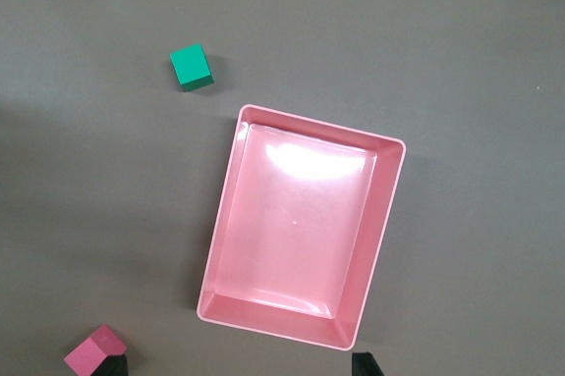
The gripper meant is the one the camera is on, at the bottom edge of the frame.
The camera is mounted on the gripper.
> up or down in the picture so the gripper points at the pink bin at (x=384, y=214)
up
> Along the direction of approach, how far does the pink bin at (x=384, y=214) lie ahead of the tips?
approx. 39.5 centimetres
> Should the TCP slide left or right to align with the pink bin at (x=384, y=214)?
right
